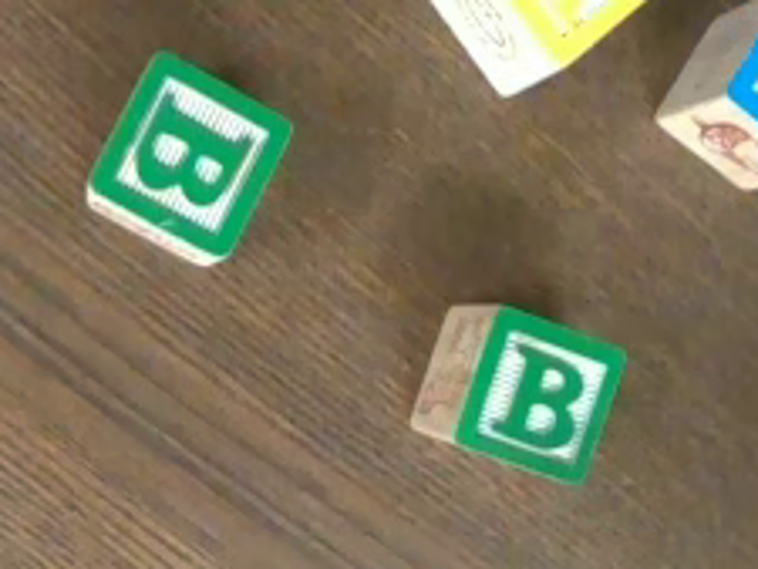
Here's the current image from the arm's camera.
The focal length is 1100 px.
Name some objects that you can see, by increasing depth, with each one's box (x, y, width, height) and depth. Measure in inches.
- wooden alphabet block: [88, 54, 205, 212], 8.2 in
- wooden alphabet block: [411, 306, 216, 179], 8.6 in

